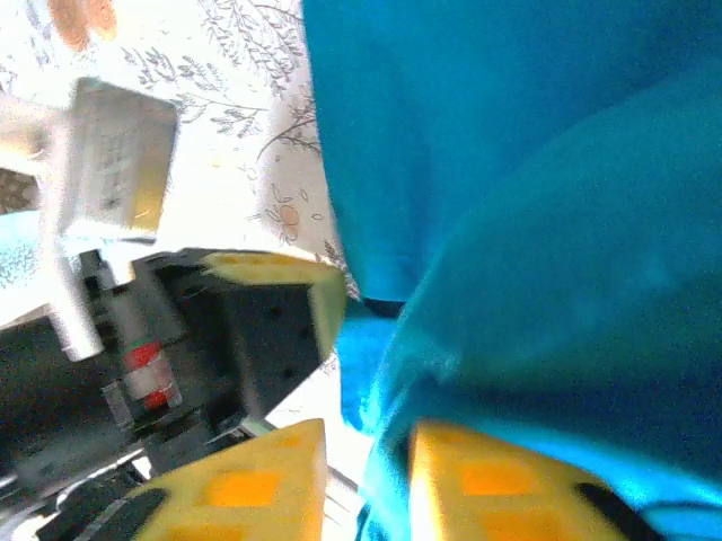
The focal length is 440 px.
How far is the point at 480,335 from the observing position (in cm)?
11.1

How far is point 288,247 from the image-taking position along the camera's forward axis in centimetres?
24.1

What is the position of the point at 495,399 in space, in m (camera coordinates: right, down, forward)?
(0.031, 0.030, 0.103)

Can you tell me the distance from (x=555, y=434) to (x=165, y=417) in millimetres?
102

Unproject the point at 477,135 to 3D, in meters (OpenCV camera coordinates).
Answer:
(0.038, -0.045, 0.148)

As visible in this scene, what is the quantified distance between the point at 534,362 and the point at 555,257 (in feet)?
0.08

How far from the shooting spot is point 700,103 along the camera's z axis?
9.6 cm

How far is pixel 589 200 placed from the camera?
10.3cm

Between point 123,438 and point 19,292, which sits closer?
point 123,438

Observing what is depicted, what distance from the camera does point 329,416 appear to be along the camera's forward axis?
0.29m

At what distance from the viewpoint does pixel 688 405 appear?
97mm

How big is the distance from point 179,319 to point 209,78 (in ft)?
0.45

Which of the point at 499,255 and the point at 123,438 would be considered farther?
the point at 123,438

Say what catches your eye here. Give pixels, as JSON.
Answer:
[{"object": "t-shirt", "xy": [508, 169]}]

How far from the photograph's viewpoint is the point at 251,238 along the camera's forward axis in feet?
0.84

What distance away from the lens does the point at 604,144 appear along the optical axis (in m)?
0.10

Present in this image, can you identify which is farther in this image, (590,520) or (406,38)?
(406,38)

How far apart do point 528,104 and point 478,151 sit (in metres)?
0.02
